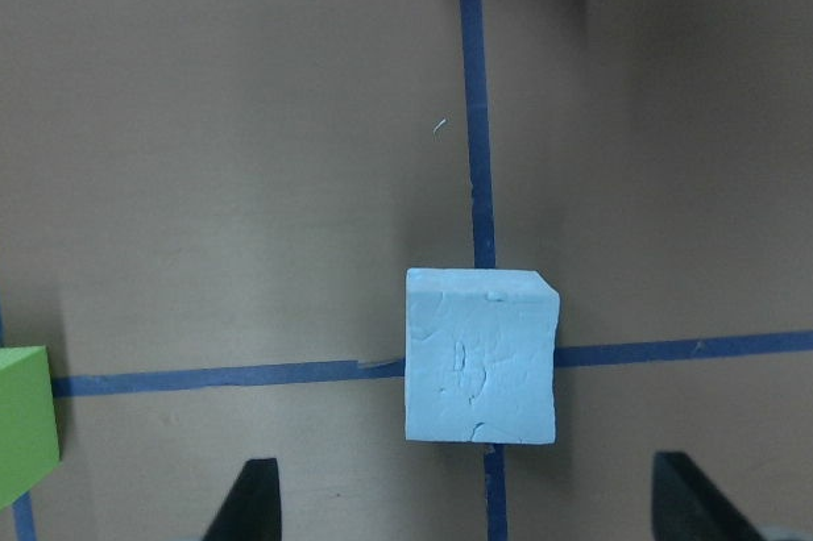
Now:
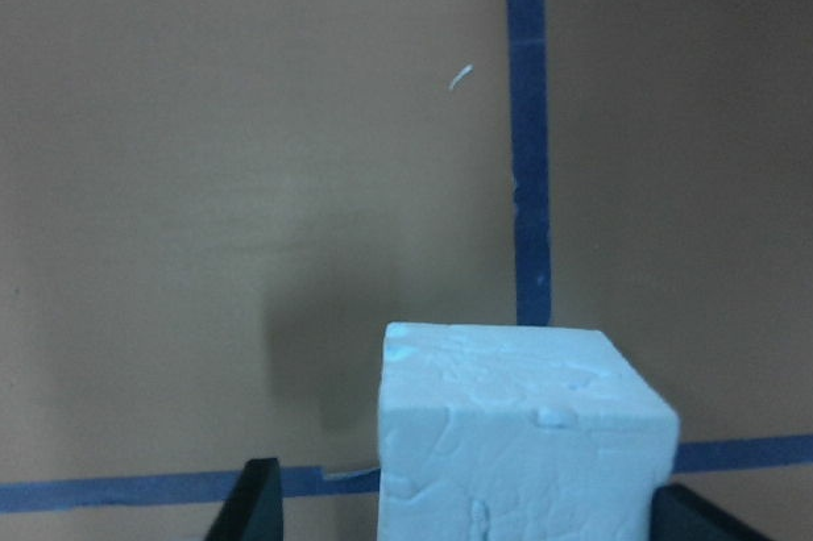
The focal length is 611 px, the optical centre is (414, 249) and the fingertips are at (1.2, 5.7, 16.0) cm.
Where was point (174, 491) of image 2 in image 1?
[266, 376]
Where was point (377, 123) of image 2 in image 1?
[393, 151]
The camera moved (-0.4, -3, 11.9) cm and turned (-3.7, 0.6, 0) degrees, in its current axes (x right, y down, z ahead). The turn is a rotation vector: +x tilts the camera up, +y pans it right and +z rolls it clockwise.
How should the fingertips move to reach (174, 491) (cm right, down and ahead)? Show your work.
Same point in image 1: (266, 376)
Lens distortion: small
Without the rotation = (266, 376) rotated by (3.7, -0.6, 0) degrees = (261, 336)
Parallax in y = 336 - 491 = -155 px
Pixels from centre = 336 - 249 = 87 px
Depth = (focal length * move down - pixels from centre * move ahead) / parallax = (611 * (-3) - 87 * 11.9) / (-155) = (-1833 - 1035.3) / (-155) = -2868.3 / (-155) = 18.5 cm
Right of the camera = (x - centre x) * depth / focal length = (174 - 414) * 18.5 / 611 = -7.3 cm
Down from the camera = (y - centre y) * depth / focal length = (491 - 249) * 18.5 / 611 = 7.3 cm
From the fingertips = (right, down, depth) - fingertips = (-7.3, 7.3, 18.5) - (1.2, 5.7, 16.0) = (-8.5, 1.6, 2.5) cm
Is that point where the fingertips would close? no
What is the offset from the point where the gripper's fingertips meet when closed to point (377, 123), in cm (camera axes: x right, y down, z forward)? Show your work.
Same point in image 1: (393, 151)
Lens distortion: small, but the shift is too small to rely on once the turn is undone
Depth ~ 16.5 cm
Right of the camera = (x - centre x) * depth / focal length = (377 - 414) * 16.5 / 611 = -1.0 cm
Down from the camera = (y - centre y) * depth / focal length = (123 - 249) * 16.5 / 611 = -3.4 cm
From the fingertips = (right, down, depth) - fingertips = (-1.0, -3.4, 16.5) - (1.2, 5.7, 16.0) = (-2.2, -9.1, 0.5) cm
Is that point where the fingertips would close? no
